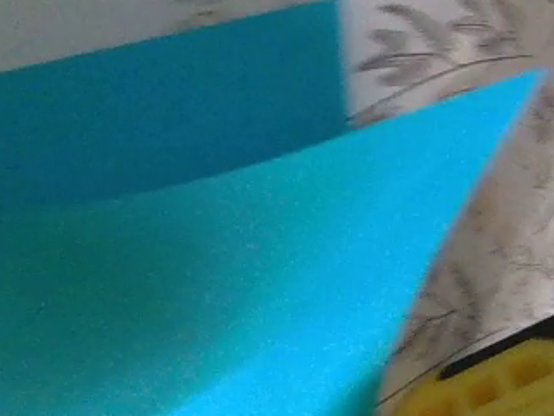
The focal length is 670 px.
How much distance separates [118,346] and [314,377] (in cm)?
5.0

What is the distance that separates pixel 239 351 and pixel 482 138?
8.9cm

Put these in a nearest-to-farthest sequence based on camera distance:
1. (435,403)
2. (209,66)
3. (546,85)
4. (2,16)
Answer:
(2,16)
(209,66)
(435,403)
(546,85)

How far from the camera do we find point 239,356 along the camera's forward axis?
0.397 ft

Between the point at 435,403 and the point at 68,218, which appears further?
the point at 435,403

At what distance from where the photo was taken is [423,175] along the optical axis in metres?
0.154

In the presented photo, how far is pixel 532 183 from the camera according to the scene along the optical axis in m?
0.197

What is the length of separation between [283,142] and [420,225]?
5.1 cm

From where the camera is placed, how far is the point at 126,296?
0.334 ft

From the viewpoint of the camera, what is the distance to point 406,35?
0.457 feet

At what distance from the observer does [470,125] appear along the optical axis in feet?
0.540

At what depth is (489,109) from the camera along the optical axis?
17.0 centimetres

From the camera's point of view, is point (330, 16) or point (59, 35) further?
point (330, 16)

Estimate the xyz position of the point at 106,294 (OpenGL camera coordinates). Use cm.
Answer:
(-2.5, -1.3, -9.9)

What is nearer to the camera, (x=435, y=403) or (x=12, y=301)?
(x=12, y=301)

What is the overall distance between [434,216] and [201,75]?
0.078m

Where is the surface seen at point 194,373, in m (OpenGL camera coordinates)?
(-0.014, -0.028, -0.114)

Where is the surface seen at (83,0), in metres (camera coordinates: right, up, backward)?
(-0.025, 0.027, -0.089)

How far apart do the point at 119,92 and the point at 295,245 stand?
4.7 cm

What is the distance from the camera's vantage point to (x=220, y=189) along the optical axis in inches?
4.37

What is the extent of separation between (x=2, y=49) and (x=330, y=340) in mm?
86

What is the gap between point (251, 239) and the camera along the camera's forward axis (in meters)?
0.118

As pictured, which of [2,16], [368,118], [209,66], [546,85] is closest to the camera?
[2,16]
